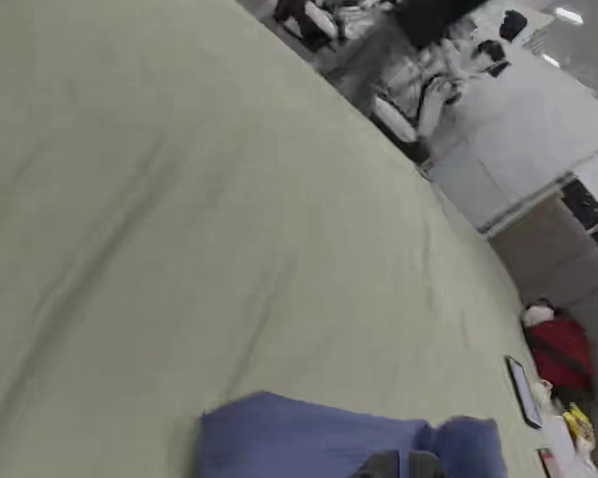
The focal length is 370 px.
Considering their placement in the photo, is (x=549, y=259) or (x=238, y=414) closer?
(x=238, y=414)

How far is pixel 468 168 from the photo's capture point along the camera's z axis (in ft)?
10.127

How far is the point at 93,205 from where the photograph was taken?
237mm

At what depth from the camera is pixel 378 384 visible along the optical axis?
323 mm

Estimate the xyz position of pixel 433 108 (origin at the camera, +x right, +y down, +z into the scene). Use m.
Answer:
(0.935, -0.995, 2.499)

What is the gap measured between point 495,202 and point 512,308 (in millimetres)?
2133

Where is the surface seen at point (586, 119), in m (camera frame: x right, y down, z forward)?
(2.257, -1.119, 2.297)

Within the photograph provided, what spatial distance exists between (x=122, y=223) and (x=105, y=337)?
0.087m

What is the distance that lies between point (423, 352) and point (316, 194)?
0.817ft

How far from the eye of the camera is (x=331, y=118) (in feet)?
2.561

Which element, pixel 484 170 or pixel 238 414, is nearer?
pixel 238 414

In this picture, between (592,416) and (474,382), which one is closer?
(474,382)

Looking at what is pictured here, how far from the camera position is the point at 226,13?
2.508 ft

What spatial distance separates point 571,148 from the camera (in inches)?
91.84

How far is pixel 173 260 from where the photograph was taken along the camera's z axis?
259mm

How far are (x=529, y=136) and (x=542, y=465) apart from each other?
302.2 centimetres

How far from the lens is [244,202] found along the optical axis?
0.365 meters

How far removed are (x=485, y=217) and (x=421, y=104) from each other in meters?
1.087

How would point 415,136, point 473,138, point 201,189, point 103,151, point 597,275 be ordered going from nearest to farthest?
point 103,151 < point 201,189 < point 597,275 < point 415,136 < point 473,138

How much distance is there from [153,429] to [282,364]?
0.116 meters

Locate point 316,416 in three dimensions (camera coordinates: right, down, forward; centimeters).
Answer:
(0.7, 12.2, 23.6)

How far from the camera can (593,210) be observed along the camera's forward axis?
3338 mm

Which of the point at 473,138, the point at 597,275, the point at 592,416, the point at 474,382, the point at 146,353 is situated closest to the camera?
the point at 146,353
